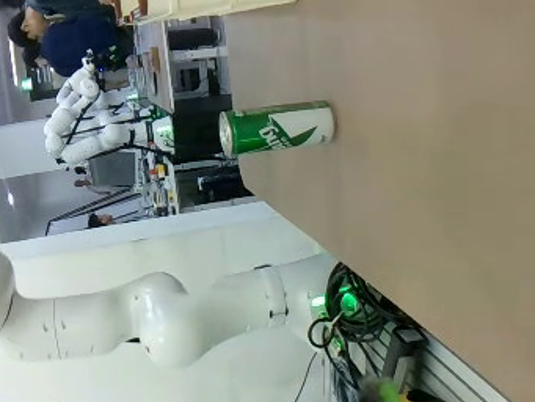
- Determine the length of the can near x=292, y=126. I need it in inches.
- 5.4 inches.
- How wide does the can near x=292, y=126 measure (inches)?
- 1.9 inches.
